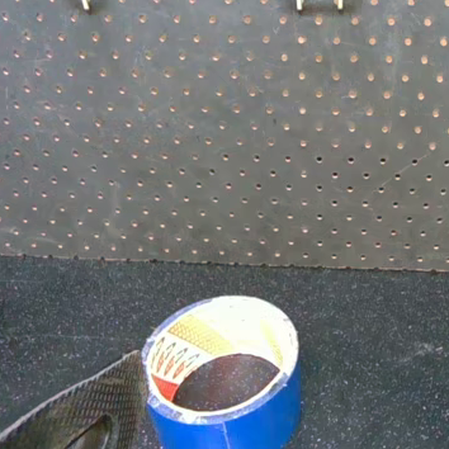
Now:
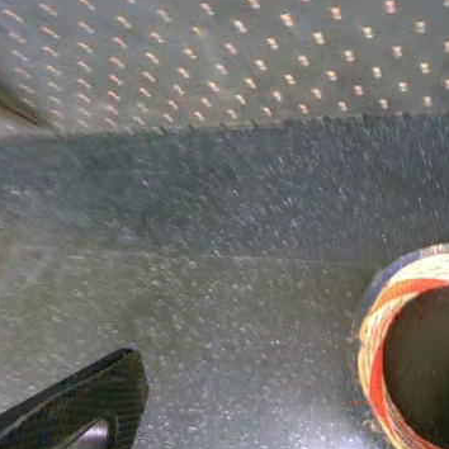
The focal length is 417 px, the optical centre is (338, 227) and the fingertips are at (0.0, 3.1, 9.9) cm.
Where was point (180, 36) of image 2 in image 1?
[97, 182]
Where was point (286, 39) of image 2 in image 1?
[166, 198]
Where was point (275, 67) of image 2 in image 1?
[155, 216]
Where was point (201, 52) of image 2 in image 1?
[108, 197]
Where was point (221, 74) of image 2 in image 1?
[116, 216]
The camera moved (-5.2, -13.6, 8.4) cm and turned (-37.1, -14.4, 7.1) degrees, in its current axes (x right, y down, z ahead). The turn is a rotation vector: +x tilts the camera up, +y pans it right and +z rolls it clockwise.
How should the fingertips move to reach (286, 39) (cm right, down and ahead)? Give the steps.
In image 1: (166, 198)
Lens distortion: small
Without the rotation = (166, 198) rotated by (37.1, 14.4, -7.1) degrees = (230, -96)
Shift in y = -96 − 39 = -135 px
Pixels from centre = -96 − 227 = -323 px
Depth = (focal length × move down − pixels from centre × move ahead) / shift = (417 × (-13.6) − (-323) × 8.4) / (-135) = (-5671.2 − (-2713.2)) / (-135) = -2958 / (-135) = 21.9 cm
Right of the camera = (x − centre x) × depth / focal length = (286 − 338) × 21.9 / 417 = -2.7 cm
Down from the camera = (y − centre y) × depth / focal length = (39 − 227) × 21.9 / 417 = -9.9 cm
Offset = (right, down, depth) − fingertips = (-2.7, -9.9, 21.9) − (0.0, 3.1, 9.9) = (-2.7, -13.0, 12.0) cm
Would closing now pinch that exact spot? no
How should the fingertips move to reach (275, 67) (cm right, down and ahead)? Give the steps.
In image 1: (155, 216)
Lens distortion: small
Without the rotation = (155, 216) rotated by (37.1, 14.4, -7.1) degrees = (226, -67)
Shift in y = -67 − 67 = -134 px
Pixels from centre = -67 − 227 = -294 px
Depth = (focal length × move down − pixels from centre × move ahead) / shift = (417 × (-13.6) − (-294) × 8.4) / (-134) = (-5671.2 − (-2469.6)) / (-134) = -3201.6 / (-134) = 23.9 cm
Right of the camera = (x − centre x) × depth / focal length = (275 − 338) × 23.9 / 417 = -3.6 cm
Down from the camera = (y − centre y) × depth / focal length = (67 − 227) × 23.9 / 417 = -9.2 cm
Offset = (right, down, depth) − fingertips = (-3.6, -9.2, 23.9) − (0.0, 3.1, 9.9) = (-3.6, -12.3, 14.0) cm
Would closing now pinch that exact spot? no
